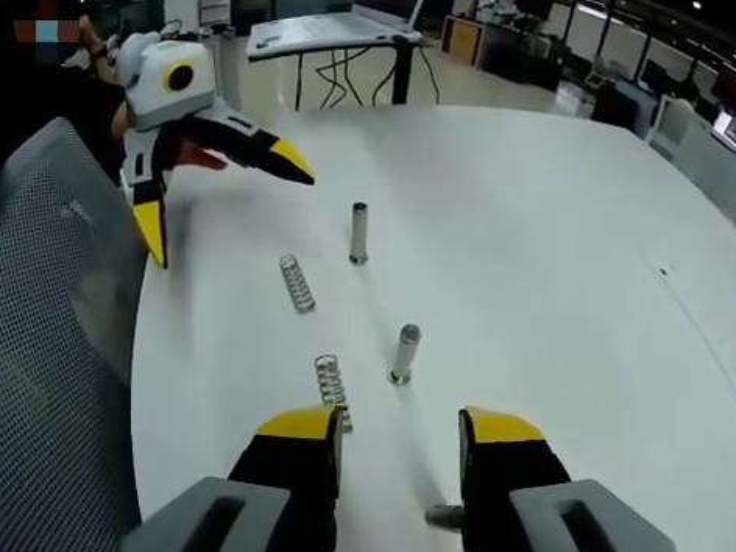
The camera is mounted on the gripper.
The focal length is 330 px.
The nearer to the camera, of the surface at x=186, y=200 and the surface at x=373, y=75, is the surface at x=186, y=200.
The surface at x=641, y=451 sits 0.17 m from the camera.
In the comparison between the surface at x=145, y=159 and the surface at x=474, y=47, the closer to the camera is the surface at x=145, y=159.
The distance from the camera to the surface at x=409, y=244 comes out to 0.31 m.
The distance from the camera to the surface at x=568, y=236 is 0.34 m.
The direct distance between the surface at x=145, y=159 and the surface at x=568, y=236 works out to 0.43 m.
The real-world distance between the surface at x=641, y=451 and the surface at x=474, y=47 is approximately 5.05 m.
